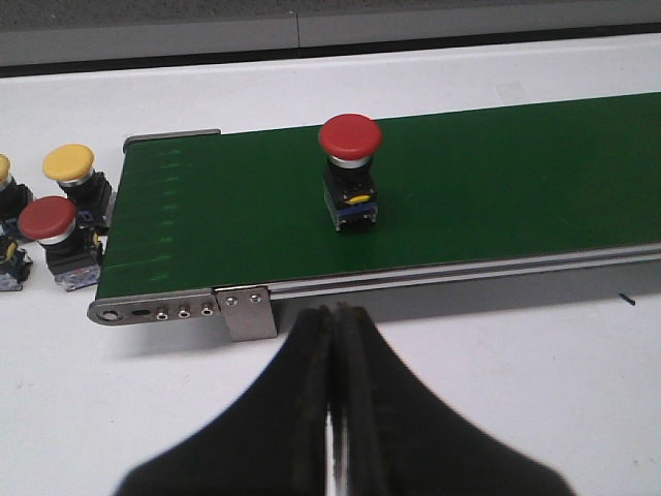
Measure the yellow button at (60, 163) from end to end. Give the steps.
True size ≈ 3.8 cm
Edges: (42, 163), (93, 163)
Size in the image = 93 − 42 = 51 px
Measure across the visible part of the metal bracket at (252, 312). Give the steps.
True size ≈ 3.4 cm
Edges: (223, 318), (271, 309)
Size in the image = √((271 − 223)² + (318 − 309)²) = 49 px
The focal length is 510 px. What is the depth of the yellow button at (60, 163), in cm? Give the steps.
Depth = focal length × true size / size in the image = 510 × 3.8 / 51 = 38.0 cm
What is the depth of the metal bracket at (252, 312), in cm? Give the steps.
Depth = focal length × true size / size in the image = 510 × 3.4 / 49 = 35.4 cm
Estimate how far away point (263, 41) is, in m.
0.593
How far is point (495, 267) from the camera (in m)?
0.340
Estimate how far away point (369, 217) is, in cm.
34.9
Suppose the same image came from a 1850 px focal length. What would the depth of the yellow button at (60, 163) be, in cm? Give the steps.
Depth = focal length × true size / size in the image = 1850 × 3.8 / 51 = 137.8 cm
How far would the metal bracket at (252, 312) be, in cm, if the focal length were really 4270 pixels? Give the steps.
Depth = focal length × true size / size in the image = 4270 × 3.4 / 49 = 296.3 cm
